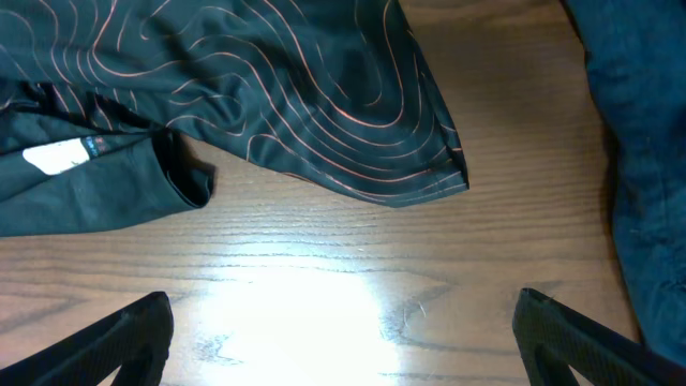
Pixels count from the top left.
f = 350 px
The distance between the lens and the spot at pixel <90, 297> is 0.263 m.
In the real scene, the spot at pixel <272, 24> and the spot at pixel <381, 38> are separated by 0.074 m, point to point.
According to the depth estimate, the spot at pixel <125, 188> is 0.253 m from the camera.
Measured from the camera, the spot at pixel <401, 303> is 0.253 m away.
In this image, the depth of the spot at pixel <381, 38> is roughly 0.232 m.
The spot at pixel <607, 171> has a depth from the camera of 0.239 m.
